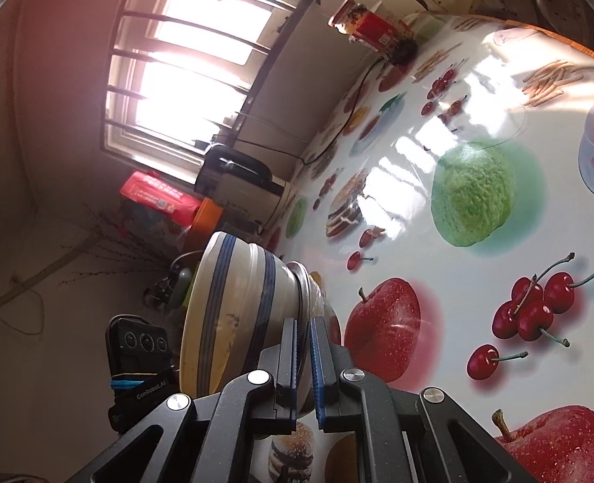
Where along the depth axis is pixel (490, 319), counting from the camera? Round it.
About 10 centimeters
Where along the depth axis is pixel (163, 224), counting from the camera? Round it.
About 83 centimeters
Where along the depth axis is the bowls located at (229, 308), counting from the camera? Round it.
About 11 centimeters
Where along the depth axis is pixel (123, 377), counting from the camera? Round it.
About 18 centimeters
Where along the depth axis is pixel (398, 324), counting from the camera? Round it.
About 16 centimeters
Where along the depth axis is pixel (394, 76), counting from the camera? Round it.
About 34 centimeters
